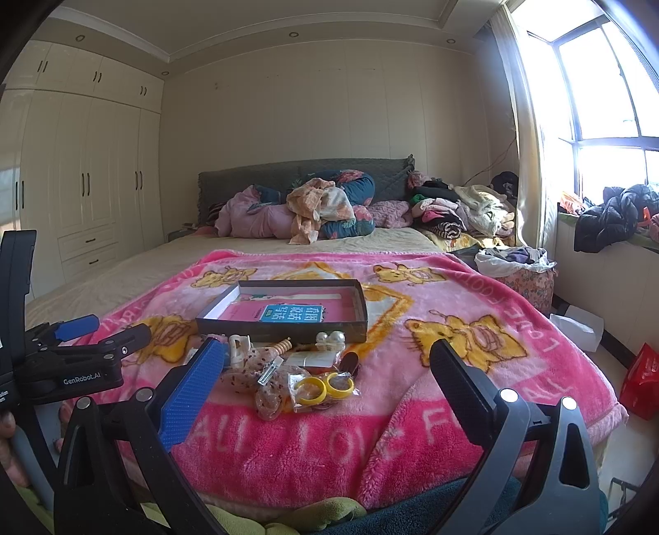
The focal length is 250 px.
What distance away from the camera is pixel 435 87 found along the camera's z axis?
6.591 feet

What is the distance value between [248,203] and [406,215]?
129.6 centimetres

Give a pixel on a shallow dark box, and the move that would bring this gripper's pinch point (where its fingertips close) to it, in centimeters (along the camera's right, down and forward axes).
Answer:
(284, 327), offset (-6.9, 5.5, 26.4)

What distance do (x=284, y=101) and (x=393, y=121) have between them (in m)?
1.156

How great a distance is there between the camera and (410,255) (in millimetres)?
950

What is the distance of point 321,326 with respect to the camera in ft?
1.279

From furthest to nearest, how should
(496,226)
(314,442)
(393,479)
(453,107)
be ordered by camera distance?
1. (453,107)
2. (496,226)
3. (314,442)
4. (393,479)

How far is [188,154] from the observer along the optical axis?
2.439 meters

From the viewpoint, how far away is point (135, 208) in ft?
7.230

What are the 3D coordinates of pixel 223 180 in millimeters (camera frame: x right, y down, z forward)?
(-1041, -906, 2298)

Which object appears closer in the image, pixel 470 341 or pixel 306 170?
pixel 470 341

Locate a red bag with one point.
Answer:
[642, 387]

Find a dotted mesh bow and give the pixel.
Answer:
[257, 376]

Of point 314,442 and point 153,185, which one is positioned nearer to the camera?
point 314,442

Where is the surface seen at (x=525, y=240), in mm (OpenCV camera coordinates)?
(1494, -222, 1463)

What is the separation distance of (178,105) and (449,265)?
3391 millimetres

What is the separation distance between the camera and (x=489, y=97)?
1.738 meters

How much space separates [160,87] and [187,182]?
1522mm

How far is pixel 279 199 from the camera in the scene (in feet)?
6.996

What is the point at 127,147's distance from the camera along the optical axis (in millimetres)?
1892
